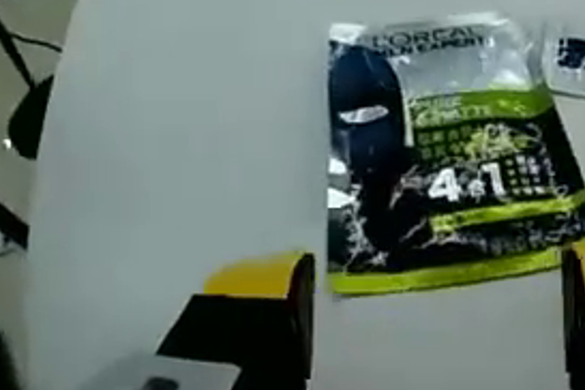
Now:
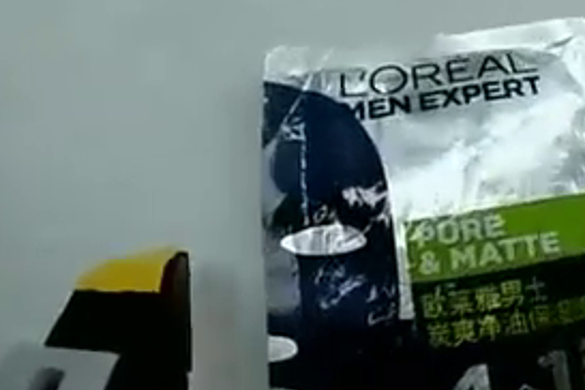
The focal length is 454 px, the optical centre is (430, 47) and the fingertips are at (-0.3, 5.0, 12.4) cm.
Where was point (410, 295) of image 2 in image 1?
[411, 135]
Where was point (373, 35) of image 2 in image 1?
[387, 19]
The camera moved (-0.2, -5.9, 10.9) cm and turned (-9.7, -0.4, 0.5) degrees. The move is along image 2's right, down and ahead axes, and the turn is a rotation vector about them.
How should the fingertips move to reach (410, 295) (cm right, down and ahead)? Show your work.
Same point in image 1: (411, 135)
Lens distortion: too large to triangulate
Depth: about 10.4 cm
Right of the camera: about -0.5 cm
Down from the camera: about 6.4 cm
Offset = (right, down, depth) - fingertips = (-0.5, 6.4, 10.4) - (-0.3, 5.0, 12.4) = (-0.2, 1.4, -2.0) cm
Between the fingers? maybe
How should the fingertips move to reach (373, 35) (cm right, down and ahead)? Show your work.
Same point in image 1: (387, 19)
Lens distortion: small
Without the rotation = (387, 19) rotated by (9.7, 0.4, -0.5) degrees = (389, -59)
Disparity in y = -59 - 35 = -94 px
Pixels from centre = -59 - 47 = -106 px
Depth = (focal length * move down - pixels from centre * move ahead) / disparity = (454 * (-5.9) - (-106) * 10.9) / (-94) = (-2678.6 - (-1155.4)) / (-94) = -1523.2 / (-94) = 16.2 cm
Right of the camera = (x - centre x) * depth / focal length = (373 - 430) * 16.2 / 454 = -2.0 cm
Down from the camera = (y - centre y) * depth / focal length = (35 - 47) * 16.2 / 454 = -0.4 cm
Offset = (right, down, depth) - fingertips = (-2.0, -0.4, 16.2) - (-0.3, 5.0, 12.4) = (-1.7, -5.4, 3.8) cm
Between the fingers? no
